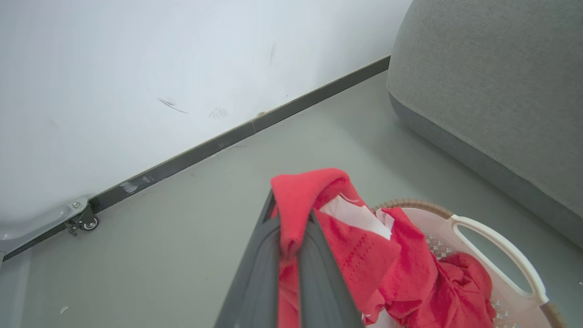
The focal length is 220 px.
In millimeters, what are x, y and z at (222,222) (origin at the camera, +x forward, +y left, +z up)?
(489, 155, -109)

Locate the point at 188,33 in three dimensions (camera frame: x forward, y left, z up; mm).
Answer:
(424, 203, 278)

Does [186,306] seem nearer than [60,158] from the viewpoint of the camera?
Yes

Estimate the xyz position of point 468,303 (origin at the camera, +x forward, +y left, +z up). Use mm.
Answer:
(231, -196, -144)

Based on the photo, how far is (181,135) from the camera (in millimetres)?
554

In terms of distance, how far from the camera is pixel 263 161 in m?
0.582

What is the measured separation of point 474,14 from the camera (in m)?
0.290

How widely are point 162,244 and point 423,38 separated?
0.650m

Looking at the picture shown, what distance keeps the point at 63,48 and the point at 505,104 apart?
70.5 centimetres

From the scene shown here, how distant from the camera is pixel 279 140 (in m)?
0.624

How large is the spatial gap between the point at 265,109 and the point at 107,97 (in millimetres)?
358

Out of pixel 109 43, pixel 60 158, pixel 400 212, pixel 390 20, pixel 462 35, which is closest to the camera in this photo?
pixel 400 212

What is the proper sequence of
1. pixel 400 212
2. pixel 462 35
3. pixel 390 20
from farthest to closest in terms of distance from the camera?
pixel 390 20
pixel 462 35
pixel 400 212

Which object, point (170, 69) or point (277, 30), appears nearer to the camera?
point (170, 69)

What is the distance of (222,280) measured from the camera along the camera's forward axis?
16.22 inches

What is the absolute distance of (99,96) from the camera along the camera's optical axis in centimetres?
41.8

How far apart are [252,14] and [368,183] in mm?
444

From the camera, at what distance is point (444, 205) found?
0.439 m

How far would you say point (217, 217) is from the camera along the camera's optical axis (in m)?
0.499

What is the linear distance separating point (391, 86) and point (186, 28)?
0.440m

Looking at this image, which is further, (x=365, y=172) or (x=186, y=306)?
(x=365, y=172)

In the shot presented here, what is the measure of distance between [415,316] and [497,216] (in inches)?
12.91

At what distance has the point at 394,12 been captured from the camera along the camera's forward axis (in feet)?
2.017
